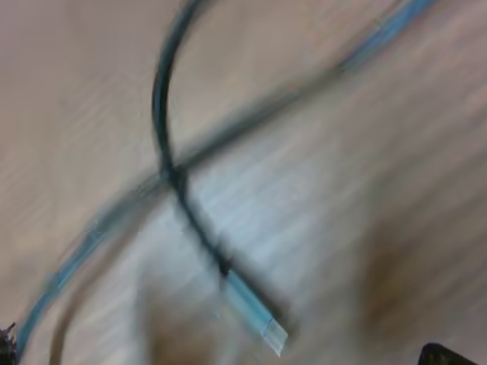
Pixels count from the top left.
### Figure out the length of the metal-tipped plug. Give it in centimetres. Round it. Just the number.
3

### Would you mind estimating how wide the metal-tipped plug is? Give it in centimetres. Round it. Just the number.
1

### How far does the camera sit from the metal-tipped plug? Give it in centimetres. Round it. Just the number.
14

